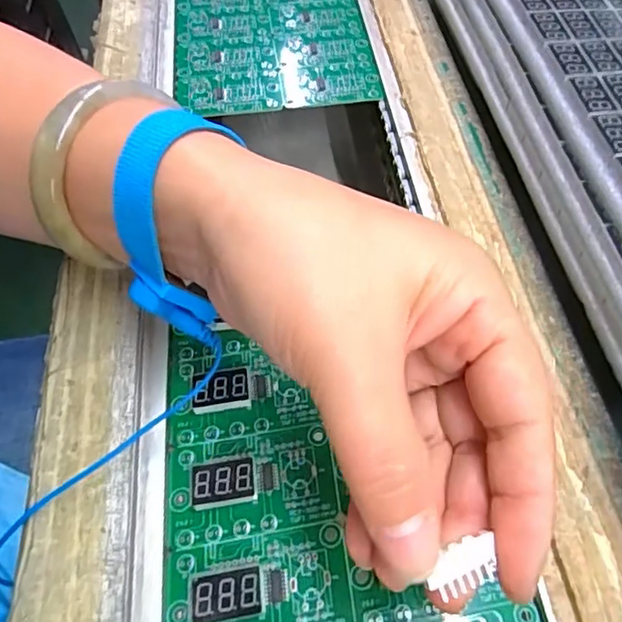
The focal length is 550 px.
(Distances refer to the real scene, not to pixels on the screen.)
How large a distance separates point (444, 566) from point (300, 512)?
0.087m

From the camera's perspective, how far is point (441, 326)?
5.69 inches

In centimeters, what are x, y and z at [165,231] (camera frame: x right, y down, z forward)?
(-4.4, -2.5, 17.5)

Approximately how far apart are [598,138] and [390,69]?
6.52 inches

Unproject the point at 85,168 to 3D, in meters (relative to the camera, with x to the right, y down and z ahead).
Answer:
(-0.071, -0.046, 0.183)

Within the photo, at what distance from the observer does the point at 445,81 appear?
1.043ft

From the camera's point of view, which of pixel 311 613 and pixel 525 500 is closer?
pixel 525 500

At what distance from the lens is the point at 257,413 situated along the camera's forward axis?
23.6cm

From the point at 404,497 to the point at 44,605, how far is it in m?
0.134

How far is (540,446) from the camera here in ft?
0.455

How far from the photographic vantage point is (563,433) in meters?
0.215

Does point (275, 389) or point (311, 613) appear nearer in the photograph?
point (311, 613)

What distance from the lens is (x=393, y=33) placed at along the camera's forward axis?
1.145 feet

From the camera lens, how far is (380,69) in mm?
339

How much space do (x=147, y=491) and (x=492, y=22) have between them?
0.907ft

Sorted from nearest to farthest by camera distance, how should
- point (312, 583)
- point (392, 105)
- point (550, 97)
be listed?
point (312, 583) < point (550, 97) < point (392, 105)

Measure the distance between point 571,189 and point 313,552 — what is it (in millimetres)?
175

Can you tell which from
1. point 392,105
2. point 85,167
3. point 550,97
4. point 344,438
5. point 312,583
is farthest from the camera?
point 392,105

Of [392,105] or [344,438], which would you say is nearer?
[344,438]

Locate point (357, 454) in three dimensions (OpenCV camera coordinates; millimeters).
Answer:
(11, 33, 132)

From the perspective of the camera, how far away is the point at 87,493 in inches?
8.44

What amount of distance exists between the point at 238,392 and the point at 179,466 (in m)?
0.035

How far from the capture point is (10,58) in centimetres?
21.9
